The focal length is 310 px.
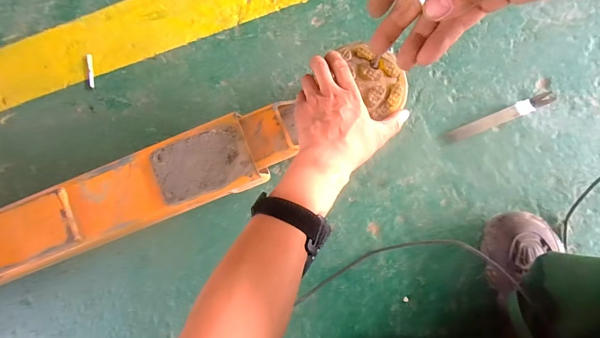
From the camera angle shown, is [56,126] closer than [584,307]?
No

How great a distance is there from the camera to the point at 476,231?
1.623ft

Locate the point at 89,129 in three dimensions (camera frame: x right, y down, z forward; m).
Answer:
(-0.390, -0.073, 0.571)

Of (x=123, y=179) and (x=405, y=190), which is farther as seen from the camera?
(x=405, y=190)

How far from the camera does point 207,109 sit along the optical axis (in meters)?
0.547

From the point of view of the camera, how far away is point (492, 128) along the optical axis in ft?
1.646

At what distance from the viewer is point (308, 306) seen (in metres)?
0.526

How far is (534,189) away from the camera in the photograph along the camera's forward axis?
49.3cm

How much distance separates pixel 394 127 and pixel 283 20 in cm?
30.4

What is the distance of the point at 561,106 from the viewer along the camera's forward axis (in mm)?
487

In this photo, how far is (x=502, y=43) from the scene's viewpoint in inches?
19.93

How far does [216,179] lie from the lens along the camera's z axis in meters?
0.412

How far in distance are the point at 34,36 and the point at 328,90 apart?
599 millimetres

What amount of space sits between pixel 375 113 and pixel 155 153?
0.300 m

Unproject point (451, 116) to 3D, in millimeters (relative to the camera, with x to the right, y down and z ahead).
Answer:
(249, -87, 508)

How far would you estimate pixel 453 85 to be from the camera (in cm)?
50.9

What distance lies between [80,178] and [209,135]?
197mm

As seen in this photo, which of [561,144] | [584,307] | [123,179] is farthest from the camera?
[561,144]

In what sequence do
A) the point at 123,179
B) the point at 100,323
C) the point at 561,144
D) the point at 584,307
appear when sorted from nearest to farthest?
the point at 584,307 < the point at 123,179 < the point at 561,144 < the point at 100,323

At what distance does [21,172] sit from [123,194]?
0.307m

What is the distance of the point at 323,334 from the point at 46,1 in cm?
79.0

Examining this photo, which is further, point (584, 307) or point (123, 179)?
point (123, 179)

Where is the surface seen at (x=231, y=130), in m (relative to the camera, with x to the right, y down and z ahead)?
(-0.092, -0.052, 0.419)
